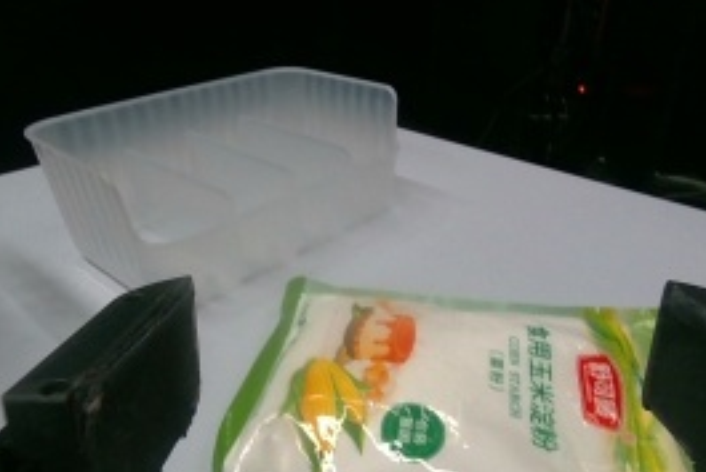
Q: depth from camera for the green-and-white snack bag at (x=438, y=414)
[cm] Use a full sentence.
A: Measured from the camera, the green-and-white snack bag at (x=438, y=414) is 23.9 centimetres away.
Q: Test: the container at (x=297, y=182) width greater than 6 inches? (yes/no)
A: Yes
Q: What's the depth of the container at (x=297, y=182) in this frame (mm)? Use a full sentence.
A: Measured from the camera, the container at (x=297, y=182) is 378 millimetres away.
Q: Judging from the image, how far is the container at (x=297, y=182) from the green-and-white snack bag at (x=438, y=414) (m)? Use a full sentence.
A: A string stretched from the container at (x=297, y=182) to the green-and-white snack bag at (x=438, y=414) would measure 0.198 metres.
